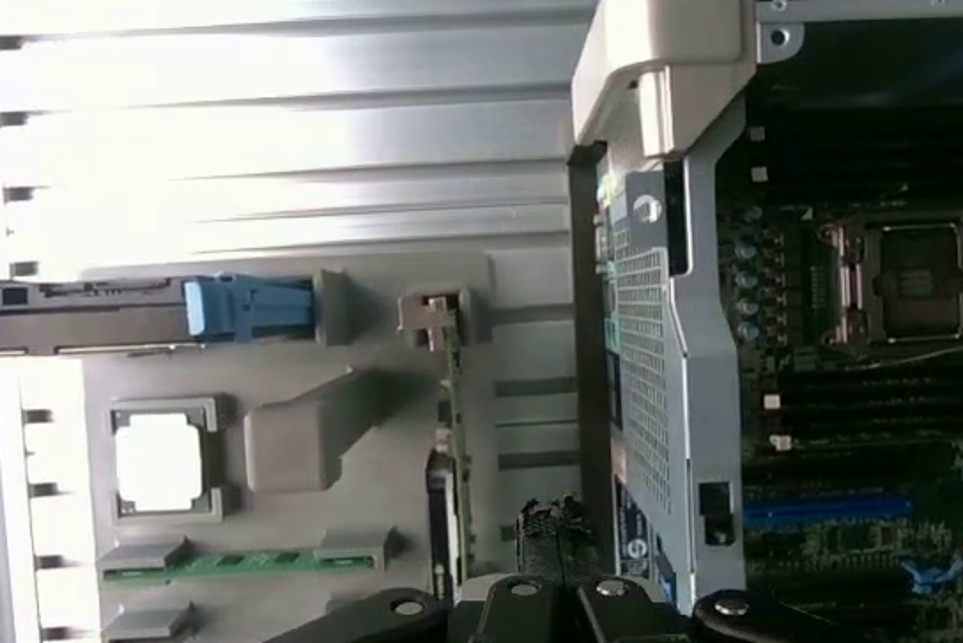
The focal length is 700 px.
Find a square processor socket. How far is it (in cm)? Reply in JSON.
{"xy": [916, 271], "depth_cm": 36.2}
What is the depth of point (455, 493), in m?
0.30
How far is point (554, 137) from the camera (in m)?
0.38
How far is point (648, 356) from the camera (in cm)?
26.3
